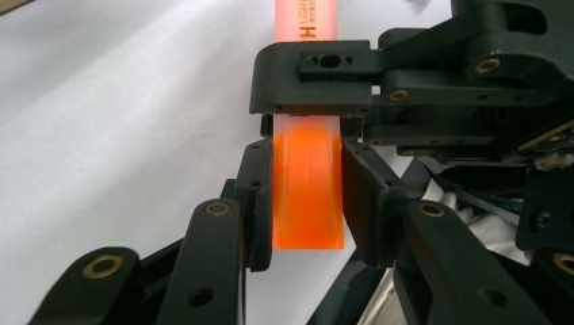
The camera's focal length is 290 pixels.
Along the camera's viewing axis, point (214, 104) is 15.9 cm out.
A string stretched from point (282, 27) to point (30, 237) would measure 12.9 cm.
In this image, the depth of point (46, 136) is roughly 12.5 cm.
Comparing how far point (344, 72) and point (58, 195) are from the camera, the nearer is point (344, 72).
